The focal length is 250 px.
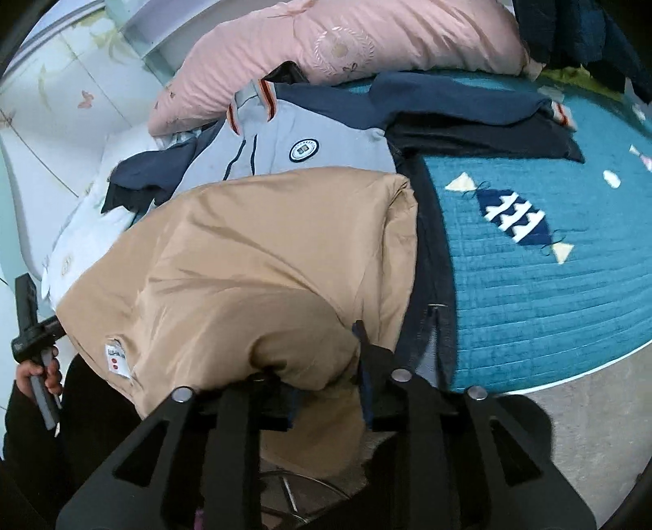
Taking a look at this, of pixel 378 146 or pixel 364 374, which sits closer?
pixel 364 374

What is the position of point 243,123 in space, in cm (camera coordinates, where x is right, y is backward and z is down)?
(-16.3, -43.0, -28.9)

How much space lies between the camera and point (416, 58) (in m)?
0.328

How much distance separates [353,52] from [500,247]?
416 millimetres

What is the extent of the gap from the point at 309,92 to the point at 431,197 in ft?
1.070

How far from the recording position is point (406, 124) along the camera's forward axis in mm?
284

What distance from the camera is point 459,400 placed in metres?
0.064

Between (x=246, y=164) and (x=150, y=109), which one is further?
(x=150, y=109)

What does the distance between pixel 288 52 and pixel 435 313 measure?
0.514m

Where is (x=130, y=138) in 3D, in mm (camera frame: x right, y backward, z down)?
(-621, -545, -409)

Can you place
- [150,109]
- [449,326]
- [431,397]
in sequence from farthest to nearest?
1. [150,109]
2. [449,326]
3. [431,397]

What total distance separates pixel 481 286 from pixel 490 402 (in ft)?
0.536

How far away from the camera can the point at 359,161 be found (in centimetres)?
29.0

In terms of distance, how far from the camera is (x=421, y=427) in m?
0.053

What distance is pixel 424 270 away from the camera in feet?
0.687

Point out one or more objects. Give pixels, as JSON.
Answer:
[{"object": "care label", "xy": [116, 359]}, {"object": "teal quilt", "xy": [550, 285]}]

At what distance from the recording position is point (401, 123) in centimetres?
28.5

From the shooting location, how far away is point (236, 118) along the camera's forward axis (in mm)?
431
